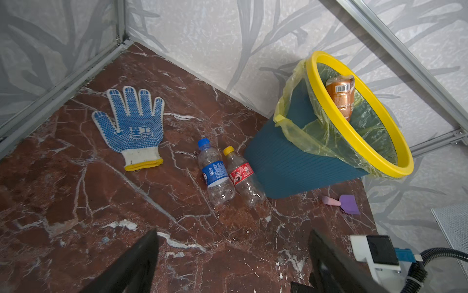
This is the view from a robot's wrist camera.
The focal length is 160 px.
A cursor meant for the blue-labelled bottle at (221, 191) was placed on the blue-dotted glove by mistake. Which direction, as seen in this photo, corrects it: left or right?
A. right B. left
A. right
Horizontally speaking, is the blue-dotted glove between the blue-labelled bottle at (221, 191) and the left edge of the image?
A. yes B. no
A. yes
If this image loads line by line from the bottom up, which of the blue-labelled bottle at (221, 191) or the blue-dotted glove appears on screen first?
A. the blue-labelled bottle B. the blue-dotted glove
A. the blue-labelled bottle
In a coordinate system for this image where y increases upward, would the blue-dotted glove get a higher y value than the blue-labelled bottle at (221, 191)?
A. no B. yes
B. yes
